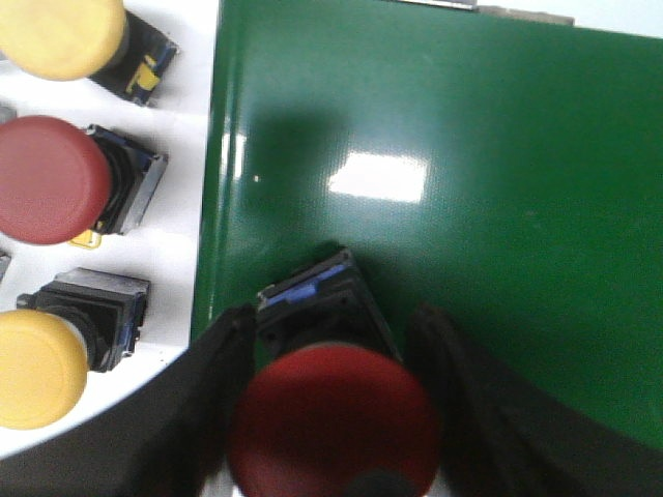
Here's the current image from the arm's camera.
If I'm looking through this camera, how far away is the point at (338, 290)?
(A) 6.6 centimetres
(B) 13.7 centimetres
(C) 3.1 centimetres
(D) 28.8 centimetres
B
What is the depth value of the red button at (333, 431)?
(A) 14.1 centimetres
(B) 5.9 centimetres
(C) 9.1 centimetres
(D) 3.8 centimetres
C
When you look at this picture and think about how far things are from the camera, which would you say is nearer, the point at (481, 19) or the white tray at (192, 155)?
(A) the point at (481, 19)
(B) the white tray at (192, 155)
A
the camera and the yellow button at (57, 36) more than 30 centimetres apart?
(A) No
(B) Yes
A
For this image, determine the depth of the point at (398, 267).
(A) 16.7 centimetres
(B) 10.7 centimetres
A
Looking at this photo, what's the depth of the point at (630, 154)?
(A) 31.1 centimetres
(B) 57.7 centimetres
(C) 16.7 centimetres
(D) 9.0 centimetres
C
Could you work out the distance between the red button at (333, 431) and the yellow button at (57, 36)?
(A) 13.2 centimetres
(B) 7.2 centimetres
A
